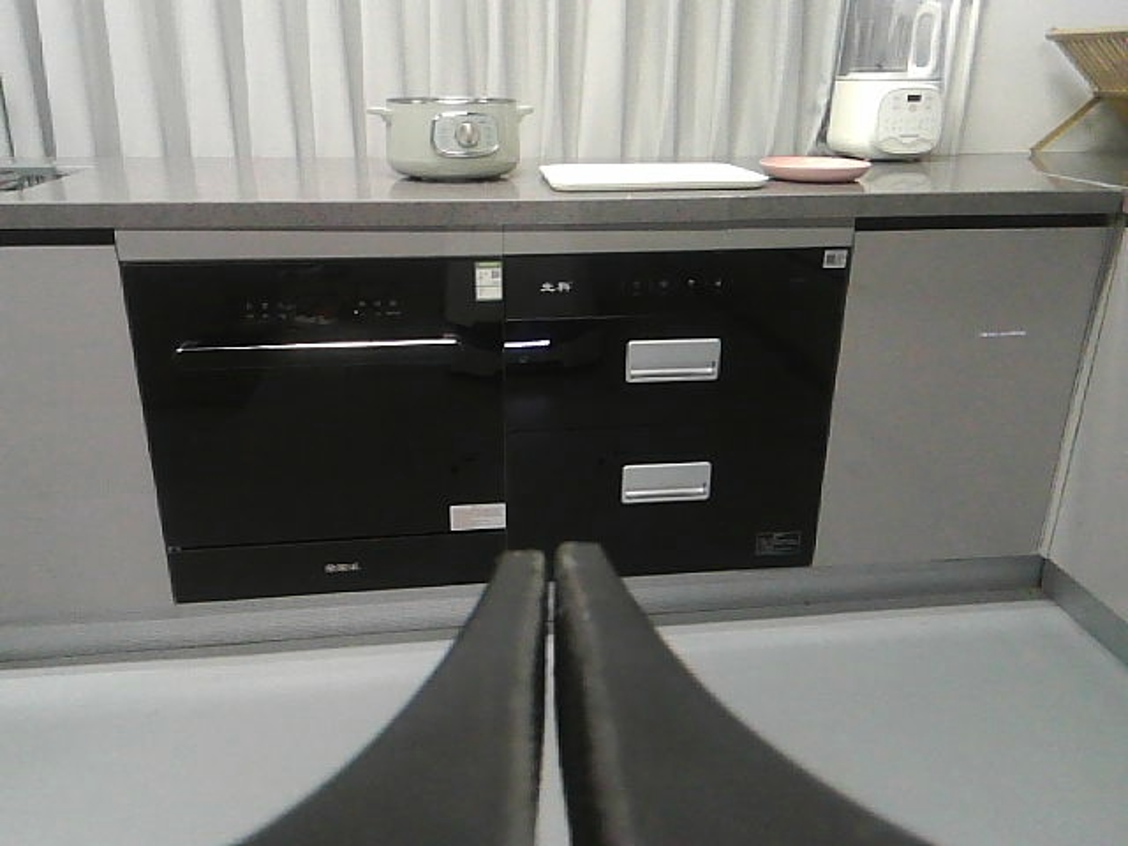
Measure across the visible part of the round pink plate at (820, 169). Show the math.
True size ≈ 18.0 cm
Edges: (764, 169), (868, 169)
Apparent size = 868 − 764 = 104 px
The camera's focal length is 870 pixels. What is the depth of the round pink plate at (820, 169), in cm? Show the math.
Depth = focal length × true size / apparent size = 870 × 18.0 / 104 = 150.6 cm
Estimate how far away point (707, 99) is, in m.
1.960
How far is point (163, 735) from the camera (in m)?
1.397
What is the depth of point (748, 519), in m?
1.632
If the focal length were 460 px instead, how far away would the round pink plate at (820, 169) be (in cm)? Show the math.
Depth = focal length × true size / apparent size = 460 × 18.0 / 104 = 79.6 cm
